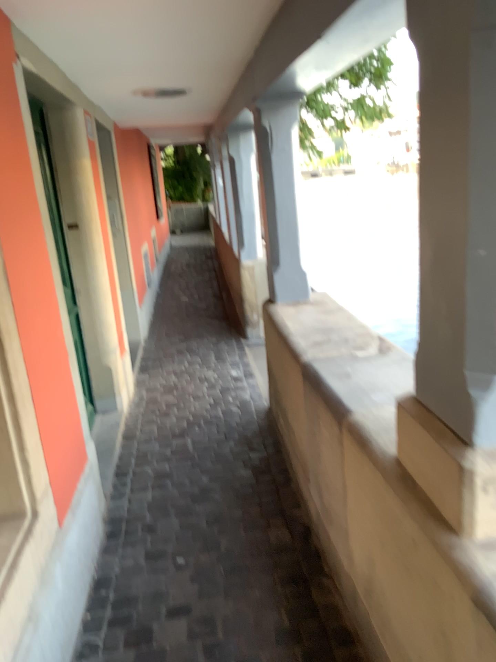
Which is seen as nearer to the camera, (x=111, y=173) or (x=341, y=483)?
(x=341, y=483)

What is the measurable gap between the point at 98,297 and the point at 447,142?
286cm

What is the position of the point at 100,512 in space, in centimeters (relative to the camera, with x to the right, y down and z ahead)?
(-66, 81, 242)

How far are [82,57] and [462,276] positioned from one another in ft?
7.20

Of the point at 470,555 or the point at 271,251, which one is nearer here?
the point at 470,555

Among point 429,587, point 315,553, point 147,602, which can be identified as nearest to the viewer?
point 429,587

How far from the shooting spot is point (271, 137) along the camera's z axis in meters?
3.00

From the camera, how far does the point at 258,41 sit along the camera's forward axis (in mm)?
2504

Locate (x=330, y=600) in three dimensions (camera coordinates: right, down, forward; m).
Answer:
(0.29, 0.97, 1.96)

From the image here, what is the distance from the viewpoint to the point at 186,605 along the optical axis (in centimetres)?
197

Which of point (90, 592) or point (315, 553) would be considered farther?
point (315, 553)

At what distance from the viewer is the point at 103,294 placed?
3576 millimetres

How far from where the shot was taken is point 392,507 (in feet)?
4.38

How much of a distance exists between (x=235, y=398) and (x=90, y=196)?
1.66 meters

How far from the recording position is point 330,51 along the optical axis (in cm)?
180

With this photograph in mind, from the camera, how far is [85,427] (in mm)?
2428

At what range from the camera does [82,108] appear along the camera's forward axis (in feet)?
11.5

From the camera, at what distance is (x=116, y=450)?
10.5ft

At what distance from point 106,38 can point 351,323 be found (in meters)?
1.68

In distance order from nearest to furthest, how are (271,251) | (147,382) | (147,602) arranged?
(147,602), (271,251), (147,382)

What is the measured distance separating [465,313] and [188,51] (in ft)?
6.87

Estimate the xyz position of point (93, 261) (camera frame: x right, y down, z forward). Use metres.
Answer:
(-1.01, -0.44, 3.52)

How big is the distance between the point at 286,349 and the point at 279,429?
2.34ft
